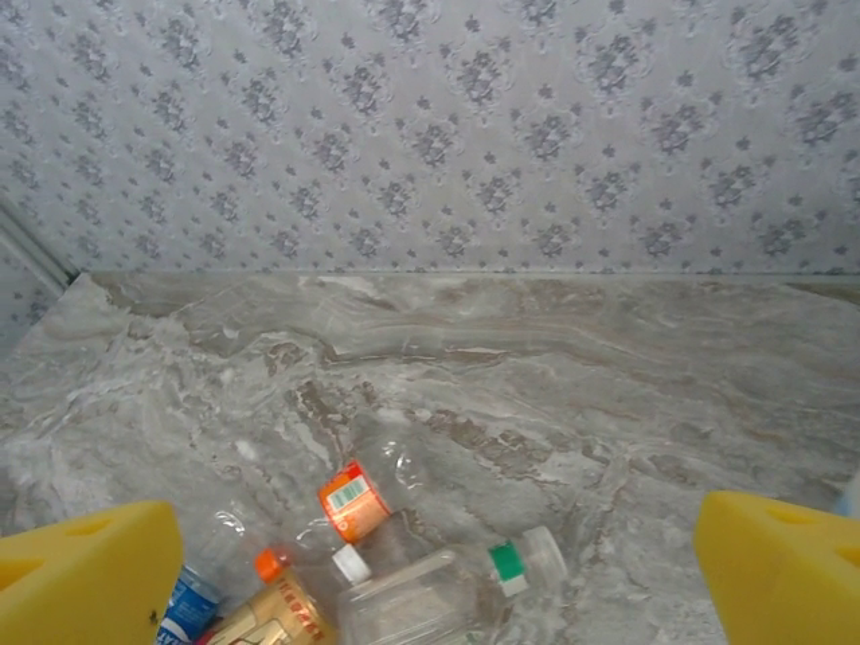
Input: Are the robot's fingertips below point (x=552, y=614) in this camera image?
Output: no
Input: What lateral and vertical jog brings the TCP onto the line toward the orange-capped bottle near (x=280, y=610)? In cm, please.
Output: 11 left; 27 down
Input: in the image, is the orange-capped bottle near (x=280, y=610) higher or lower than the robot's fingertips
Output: lower
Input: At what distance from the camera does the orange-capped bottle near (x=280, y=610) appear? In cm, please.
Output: 36
